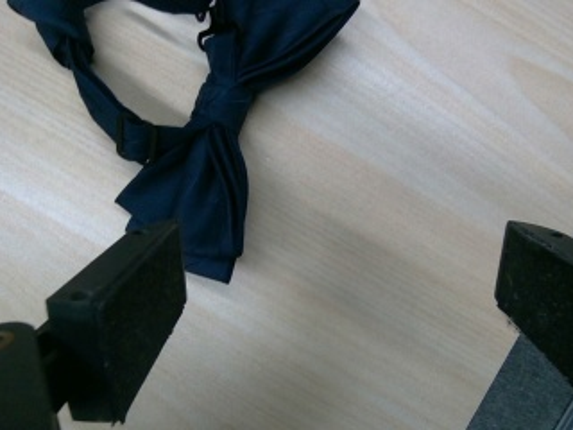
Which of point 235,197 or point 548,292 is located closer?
point 548,292

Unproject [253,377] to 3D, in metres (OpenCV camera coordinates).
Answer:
(-0.013, 0.064, 0.155)

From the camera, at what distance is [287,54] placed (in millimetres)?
139

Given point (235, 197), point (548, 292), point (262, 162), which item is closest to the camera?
point (548, 292)

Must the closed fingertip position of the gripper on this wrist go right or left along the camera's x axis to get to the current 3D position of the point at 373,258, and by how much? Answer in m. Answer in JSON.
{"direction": "right", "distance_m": 0.020}

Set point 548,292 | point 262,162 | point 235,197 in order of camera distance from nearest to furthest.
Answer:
point 548,292
point 235,197
point 262,162

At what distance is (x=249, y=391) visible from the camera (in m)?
0.155

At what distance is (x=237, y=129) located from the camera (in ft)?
0.466

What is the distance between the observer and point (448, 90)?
153mm

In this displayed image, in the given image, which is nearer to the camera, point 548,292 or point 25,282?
point 548,292

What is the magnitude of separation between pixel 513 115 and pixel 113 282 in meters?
0.156

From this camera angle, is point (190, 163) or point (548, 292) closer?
point (548, 292)

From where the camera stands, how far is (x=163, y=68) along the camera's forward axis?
0.156 meters

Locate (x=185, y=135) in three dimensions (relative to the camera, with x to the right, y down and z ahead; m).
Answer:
(-0.034, -0.027, 0.135)

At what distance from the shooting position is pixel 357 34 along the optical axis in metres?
0.154

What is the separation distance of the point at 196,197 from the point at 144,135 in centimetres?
2.6

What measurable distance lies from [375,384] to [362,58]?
13.0cm

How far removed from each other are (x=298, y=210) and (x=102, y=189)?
78mm

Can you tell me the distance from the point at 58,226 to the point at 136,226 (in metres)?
0.033

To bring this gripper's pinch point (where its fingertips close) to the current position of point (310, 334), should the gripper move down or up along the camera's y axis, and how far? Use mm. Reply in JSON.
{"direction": "down", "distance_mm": 41}

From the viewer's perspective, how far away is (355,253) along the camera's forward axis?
154mm

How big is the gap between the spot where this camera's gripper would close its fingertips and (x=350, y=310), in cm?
5.4

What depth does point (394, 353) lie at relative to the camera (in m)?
0.153

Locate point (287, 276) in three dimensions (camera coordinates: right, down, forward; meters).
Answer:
(0.001, 0.024, 0.155)

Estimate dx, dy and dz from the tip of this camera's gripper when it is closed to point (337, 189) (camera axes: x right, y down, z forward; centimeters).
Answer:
(0.6, -1.7, 4.3)

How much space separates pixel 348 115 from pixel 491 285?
0.293 ft

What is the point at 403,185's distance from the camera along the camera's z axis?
0.503 feet
